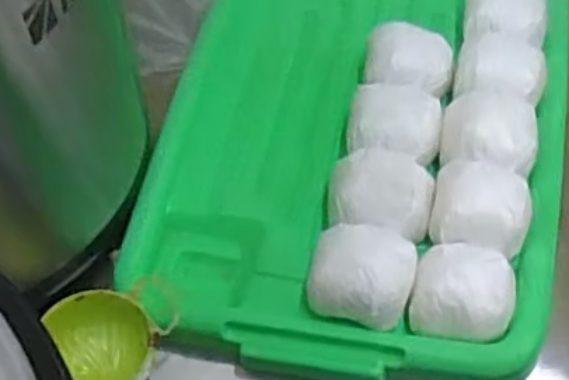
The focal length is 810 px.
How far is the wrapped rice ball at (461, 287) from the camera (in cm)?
63.9
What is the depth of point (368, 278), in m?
0.612
